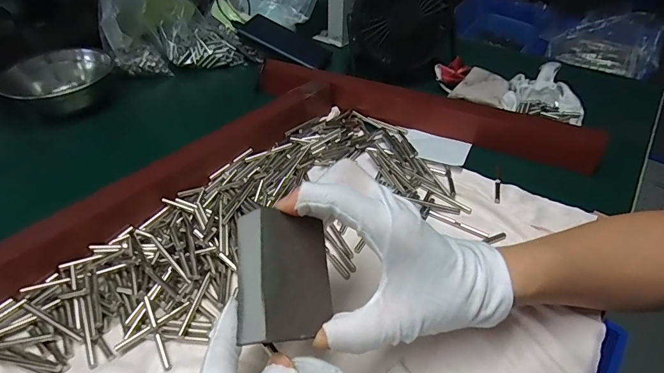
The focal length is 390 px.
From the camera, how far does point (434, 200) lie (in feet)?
1.22

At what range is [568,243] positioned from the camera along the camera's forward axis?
0.26 meters

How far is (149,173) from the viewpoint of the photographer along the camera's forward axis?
0.36 m

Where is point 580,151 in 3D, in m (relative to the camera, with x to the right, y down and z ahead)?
(0.254, -0.035, 0.402)

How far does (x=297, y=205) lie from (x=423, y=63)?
0.38 meters

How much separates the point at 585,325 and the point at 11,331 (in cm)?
40.3

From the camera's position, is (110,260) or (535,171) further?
(535,171)

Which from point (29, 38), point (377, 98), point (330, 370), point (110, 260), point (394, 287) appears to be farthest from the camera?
point (29, 38)

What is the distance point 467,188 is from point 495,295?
168 millimetres

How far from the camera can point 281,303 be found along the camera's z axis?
20.0 centimetres

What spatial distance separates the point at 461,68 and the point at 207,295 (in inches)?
16.46

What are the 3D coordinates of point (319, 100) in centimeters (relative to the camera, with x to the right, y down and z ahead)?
(-1.5, -10.1, 46.4)

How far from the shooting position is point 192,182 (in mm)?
377

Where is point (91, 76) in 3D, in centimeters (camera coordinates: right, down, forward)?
(-31.3, -14.3, 51.3)

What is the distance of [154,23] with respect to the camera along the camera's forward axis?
547 mm

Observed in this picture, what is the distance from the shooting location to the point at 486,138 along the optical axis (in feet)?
1.39

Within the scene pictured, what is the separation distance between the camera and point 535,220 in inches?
13.79

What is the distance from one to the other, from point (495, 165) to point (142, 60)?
0.48m

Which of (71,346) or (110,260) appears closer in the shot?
(71,346)

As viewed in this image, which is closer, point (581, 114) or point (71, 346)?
point (71, 346)

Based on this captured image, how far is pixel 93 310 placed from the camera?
28.5 cm

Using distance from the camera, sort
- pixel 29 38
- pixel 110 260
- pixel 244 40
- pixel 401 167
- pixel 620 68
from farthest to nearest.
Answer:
pixel 620 68 > pixel 29 38 > pixel 244 40 > pixel 401 167 > pixel 110 260

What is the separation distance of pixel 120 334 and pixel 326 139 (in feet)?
0.85
